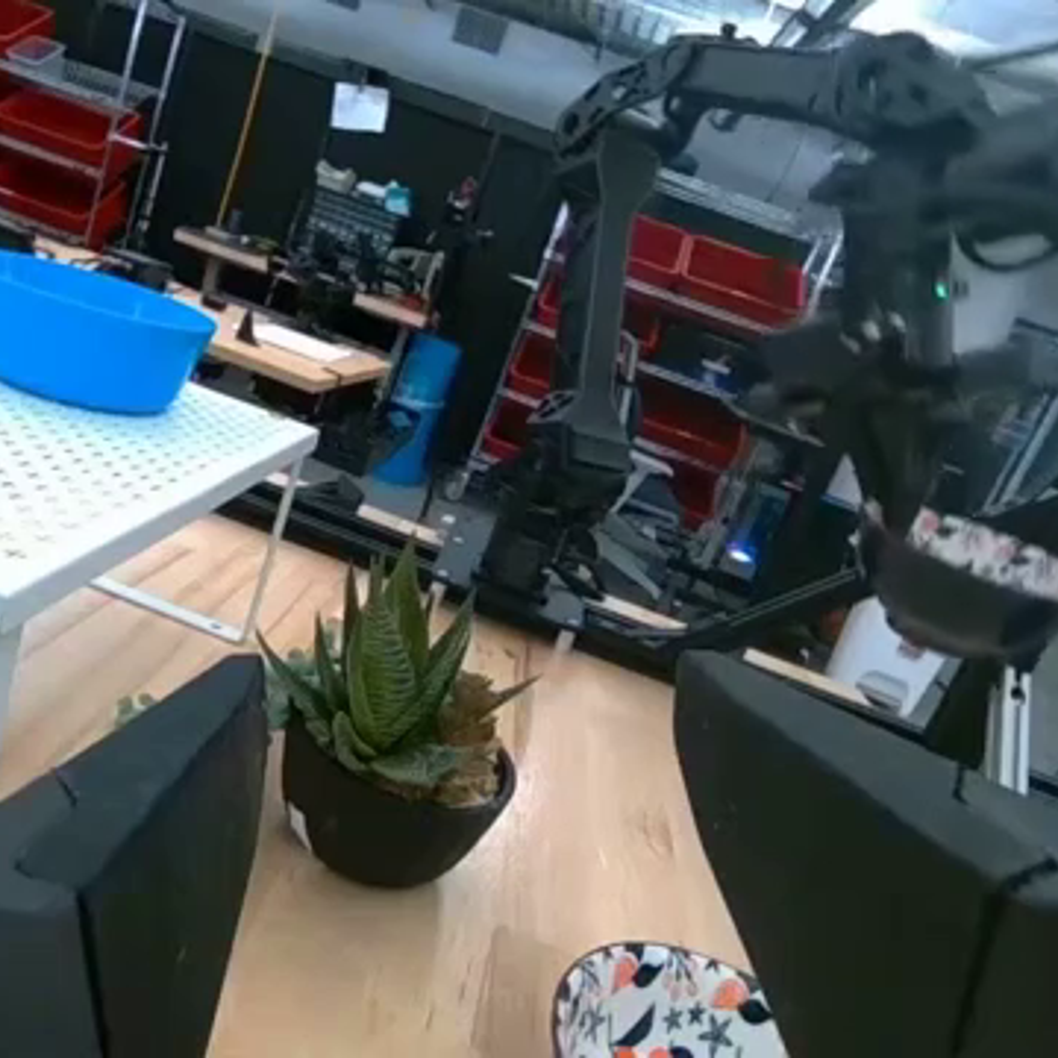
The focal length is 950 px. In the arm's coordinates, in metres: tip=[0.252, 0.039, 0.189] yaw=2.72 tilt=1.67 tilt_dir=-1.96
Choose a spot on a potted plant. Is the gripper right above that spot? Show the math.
Potted plant: pixel (395, 759)
Going straight down, the gripper lands: below the image
Error right in the image ≈ 0.033 m
Error up in the image ≈ 0.229 m
Image right, in the arm's axes = (cos(yaw), sin(yaw)) = (cos(2.72), sin(2.72)) = (-0.912, 0.409)
Image up, in the arm's axes = (-sin(yaw), cos(yaw)) = (-0.409, -0.912)
Move = error right * image right + error up * image up = 0.033 * (-0.912, 0.409) + 0.229 * (-0.409, -0.912) = (-0.124, -0.195) m
Target = tip + move = (0.252, 0.039) + (-0.124, -0.195) = (0.128, -0.156) m
Distance to move = sqrt((-0.124)^2 + (-0.195)^2) = 0.231 m
Lined up (within 0.02 m)? 0.231 >= 0.02, so no
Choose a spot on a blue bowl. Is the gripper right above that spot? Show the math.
Blue bowl: pixel (80, 336)
Going straight down, the gripper lands: below the image
Error right in the image ≈ -0.146 m
Error up in the image ≈ 0.318 m
Image right, in the arm's axes = (cos(yaw), sin(yaw)) = (cos(2.72), sin(2.72)) = (-0.912, 0.409)
Image up, in the arm's axes = (-sin(yaw), cos(yaw)) = (-0.409, -0.912)
Move = error right * image right + error up * image up = -0.146 * (-0.912, 0.409) + 0.318 * (-0.409, -0.912) = (0.003, -0.350) m
Target = tip + move = (0.252, 0.039) + (0.003, -0.350) = (0.255, -0.311) m
Distance to move = sqrt(0.003^2 + (-0.350)^2) = 0.350 m
Lined up (within 0.02 m)? 0.350 >= 0.02, so no
